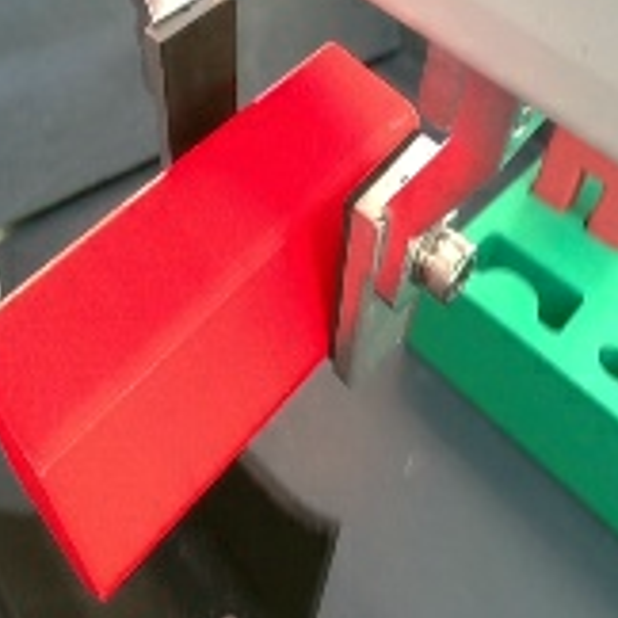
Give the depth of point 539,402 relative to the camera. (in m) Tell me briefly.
About 0.336 m.
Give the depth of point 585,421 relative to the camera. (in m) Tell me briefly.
About 0.321 m.
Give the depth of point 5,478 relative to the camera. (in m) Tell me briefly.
About 0.285 m.
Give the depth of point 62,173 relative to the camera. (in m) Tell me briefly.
About 0.412 m.
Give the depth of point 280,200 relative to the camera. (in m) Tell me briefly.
About 0.127 m.
